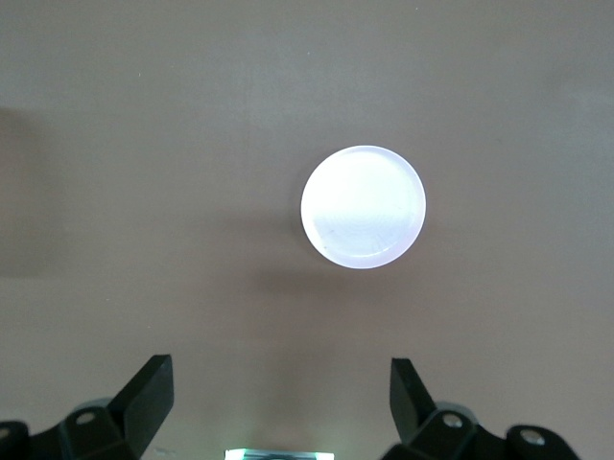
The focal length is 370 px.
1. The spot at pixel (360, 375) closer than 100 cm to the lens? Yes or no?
Yes
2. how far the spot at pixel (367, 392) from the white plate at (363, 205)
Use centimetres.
33 cm
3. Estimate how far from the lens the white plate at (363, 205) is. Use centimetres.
57 cm
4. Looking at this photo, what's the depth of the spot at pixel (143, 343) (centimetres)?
61 cm
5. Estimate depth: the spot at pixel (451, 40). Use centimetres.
52 cm
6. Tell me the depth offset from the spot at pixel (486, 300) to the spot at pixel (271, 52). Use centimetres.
-8 cm
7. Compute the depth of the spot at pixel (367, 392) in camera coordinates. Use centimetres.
64 cm
